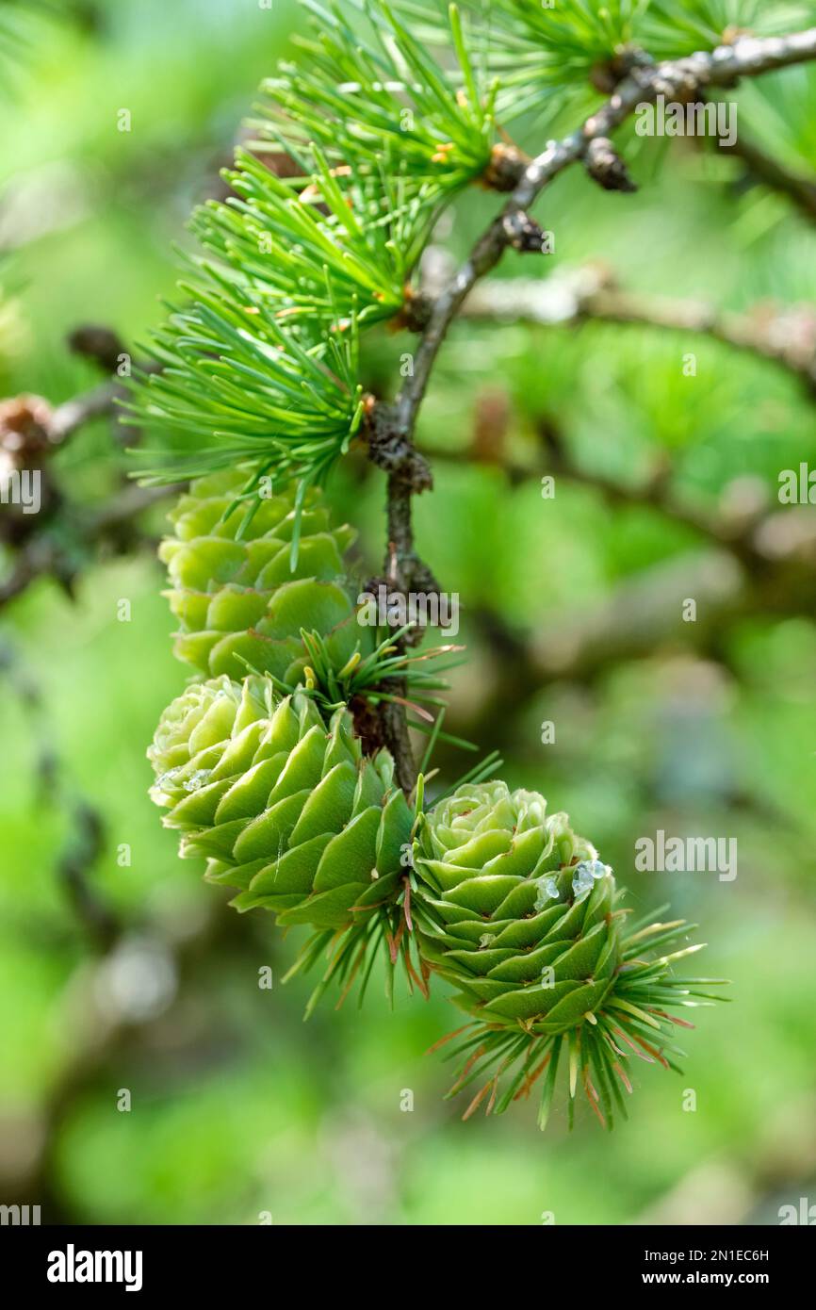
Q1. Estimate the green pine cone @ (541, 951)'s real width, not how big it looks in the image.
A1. About 0.026 metres.

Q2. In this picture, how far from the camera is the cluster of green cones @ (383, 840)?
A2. About 0.210 metres.

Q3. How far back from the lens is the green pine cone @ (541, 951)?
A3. About 0.202 metres.

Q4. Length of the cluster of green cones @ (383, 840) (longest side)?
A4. About 0.082 metres.

